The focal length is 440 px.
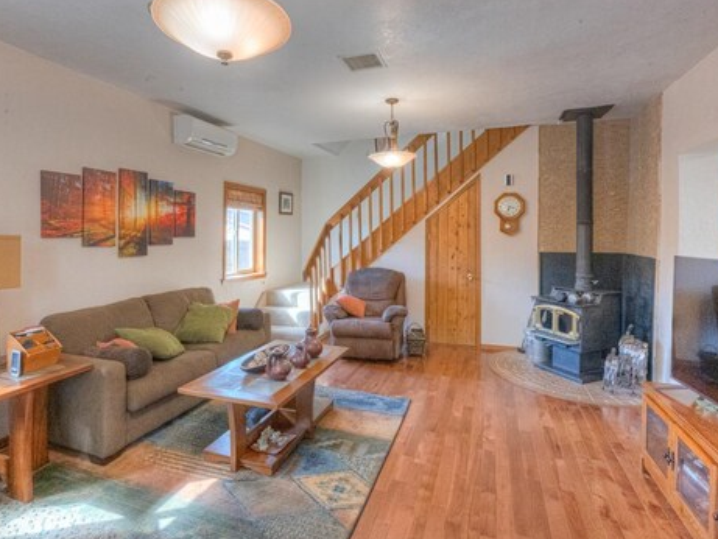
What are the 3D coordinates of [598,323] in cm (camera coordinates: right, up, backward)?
(233, -53, -461)

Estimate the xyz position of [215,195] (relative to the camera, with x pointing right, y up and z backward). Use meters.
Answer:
(-1.66, 0.85, -4.86)

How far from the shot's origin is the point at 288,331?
5.41 metres

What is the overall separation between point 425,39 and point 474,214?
10.5ft

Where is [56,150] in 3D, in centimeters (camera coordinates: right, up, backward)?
(-221, 87, -298)

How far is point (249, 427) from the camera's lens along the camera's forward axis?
9.84 ft

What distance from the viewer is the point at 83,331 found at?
2.97m

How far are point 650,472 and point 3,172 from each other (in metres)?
4.36

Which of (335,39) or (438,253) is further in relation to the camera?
(438,253)

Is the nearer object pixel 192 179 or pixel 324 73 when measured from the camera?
pixel 324 73

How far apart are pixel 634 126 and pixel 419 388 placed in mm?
3559

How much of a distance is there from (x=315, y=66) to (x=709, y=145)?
2822 millimetres

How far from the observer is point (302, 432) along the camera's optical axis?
2.98m

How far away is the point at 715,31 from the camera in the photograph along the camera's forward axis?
2849 millimetres

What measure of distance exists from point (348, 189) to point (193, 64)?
4049 millimetres

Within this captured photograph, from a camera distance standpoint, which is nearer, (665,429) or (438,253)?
(665,429)

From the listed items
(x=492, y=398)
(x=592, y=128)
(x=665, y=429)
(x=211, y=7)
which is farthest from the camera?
(x=592, y=128)

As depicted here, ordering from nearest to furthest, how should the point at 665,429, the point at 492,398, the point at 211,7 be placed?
the point at 211,7
the point at 665,429
the point at 492,398

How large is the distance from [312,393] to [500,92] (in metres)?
2.93

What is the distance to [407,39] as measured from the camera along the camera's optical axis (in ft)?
8.99

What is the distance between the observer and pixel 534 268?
5541mm

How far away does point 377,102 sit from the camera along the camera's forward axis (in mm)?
3994

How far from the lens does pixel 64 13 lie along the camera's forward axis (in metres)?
2.25
